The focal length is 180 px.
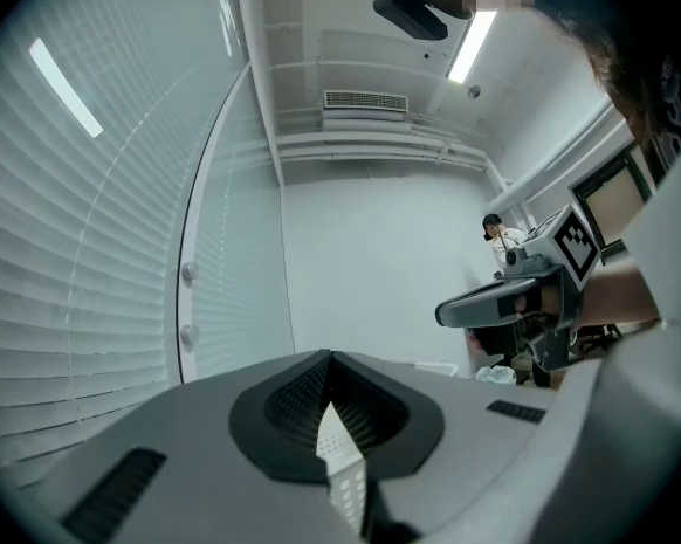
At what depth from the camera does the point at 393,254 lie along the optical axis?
164.1 cm

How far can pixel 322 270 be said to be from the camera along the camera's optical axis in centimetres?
147.8

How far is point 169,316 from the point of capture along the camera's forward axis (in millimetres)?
200

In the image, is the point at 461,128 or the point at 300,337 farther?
the point at 461,128

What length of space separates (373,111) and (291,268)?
69.13 inches

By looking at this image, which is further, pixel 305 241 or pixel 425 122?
pixel 425 122

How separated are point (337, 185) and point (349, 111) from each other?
793mm

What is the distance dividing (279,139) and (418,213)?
1.667 m

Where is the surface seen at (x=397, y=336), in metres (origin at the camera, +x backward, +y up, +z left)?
(-1.407, -0.539, -0.477)

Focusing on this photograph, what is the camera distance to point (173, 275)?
21.7 cm

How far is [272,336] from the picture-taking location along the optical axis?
0.758 meters

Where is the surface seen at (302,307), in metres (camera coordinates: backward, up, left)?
(-1.344, -0.276, 0.296)

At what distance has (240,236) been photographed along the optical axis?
1.798 feet

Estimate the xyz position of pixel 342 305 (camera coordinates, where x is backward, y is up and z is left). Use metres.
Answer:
(-1.406, -0.274, -0.015)

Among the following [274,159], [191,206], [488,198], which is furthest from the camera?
[488,198]

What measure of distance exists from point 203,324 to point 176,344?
0.092m

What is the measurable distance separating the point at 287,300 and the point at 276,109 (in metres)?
1.976

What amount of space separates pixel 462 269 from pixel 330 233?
1462 millimetres

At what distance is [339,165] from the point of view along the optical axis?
79.81 inches

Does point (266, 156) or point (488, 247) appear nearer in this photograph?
point (266, 156)

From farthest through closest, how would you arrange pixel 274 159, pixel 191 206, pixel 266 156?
pixel 274 159 > pixel 266 156 > pixel 191 206

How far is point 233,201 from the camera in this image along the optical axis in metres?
0.498

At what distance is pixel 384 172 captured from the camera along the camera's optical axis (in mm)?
2081
